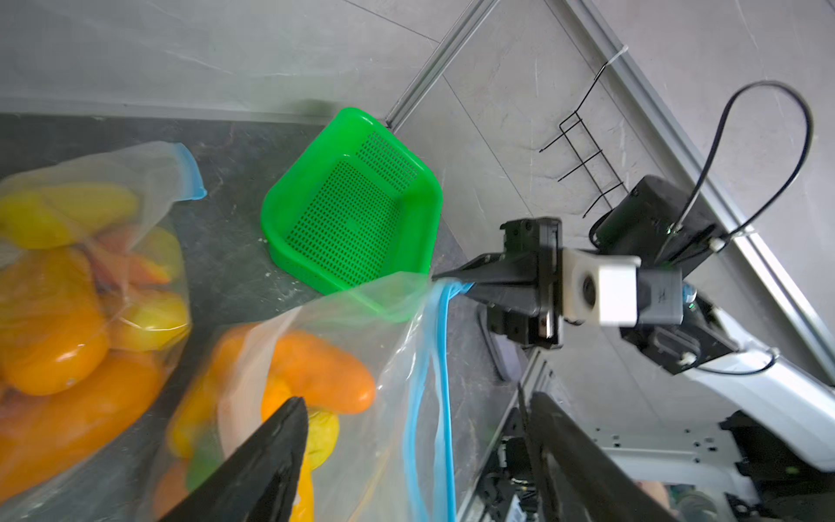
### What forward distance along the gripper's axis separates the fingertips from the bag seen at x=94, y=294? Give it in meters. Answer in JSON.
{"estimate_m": 0.130}

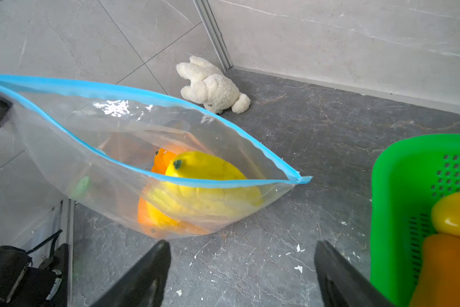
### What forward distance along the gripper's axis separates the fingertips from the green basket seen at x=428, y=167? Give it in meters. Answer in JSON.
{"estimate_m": 0.118}

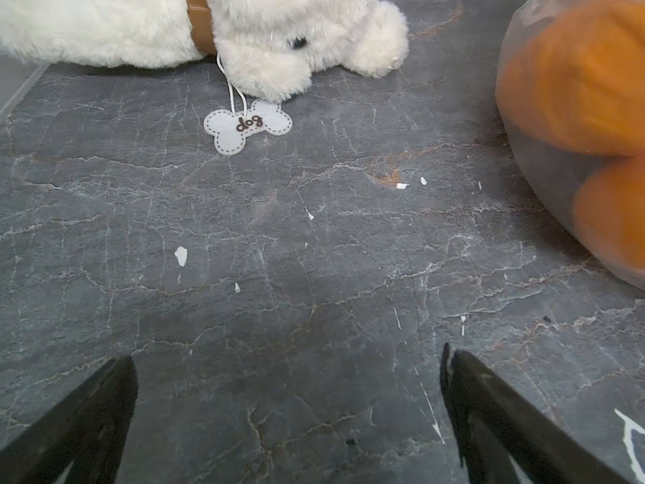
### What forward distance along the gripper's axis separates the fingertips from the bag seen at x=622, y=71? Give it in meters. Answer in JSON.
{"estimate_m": 0.061}

